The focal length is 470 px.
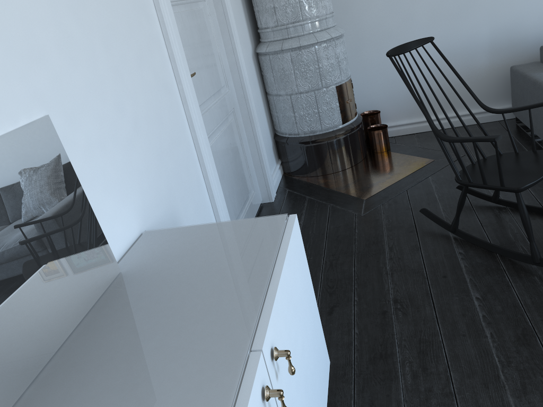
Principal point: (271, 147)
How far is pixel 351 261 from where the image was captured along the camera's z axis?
2490 mm

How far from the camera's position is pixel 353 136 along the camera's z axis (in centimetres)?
370

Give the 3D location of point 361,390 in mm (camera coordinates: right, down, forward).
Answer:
(328, 884, 1702)

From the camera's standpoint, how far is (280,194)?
11.6 feet

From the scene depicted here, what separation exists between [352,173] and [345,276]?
135cm

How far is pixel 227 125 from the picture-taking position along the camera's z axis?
2918mm

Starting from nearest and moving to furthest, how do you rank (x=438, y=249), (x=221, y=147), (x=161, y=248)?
(x=438, y=249)
(x=221, y=147)
(x=161, y=248)

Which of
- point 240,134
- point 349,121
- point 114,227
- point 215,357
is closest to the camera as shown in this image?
point 114,227

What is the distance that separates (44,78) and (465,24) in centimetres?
344

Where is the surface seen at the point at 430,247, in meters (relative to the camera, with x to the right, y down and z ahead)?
(0.83, 0.52, 2.45)

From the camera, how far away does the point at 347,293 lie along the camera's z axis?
2242mm

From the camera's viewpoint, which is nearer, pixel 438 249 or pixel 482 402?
pixel 482 402

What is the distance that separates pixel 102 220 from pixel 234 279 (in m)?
9.01

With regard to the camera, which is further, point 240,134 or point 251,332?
point 251,332

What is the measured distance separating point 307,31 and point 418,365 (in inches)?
93.8

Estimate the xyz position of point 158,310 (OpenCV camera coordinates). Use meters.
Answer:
(-2.31, 3.34, 9.58)

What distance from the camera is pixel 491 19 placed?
3.75m

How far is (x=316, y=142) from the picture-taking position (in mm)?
3608

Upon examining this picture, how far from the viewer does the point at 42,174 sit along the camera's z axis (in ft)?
3.89

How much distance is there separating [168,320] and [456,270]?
8.35m

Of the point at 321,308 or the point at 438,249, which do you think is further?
the point at 438,249

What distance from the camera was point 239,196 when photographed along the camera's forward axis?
2.93 metres

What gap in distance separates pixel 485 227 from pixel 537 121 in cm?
118
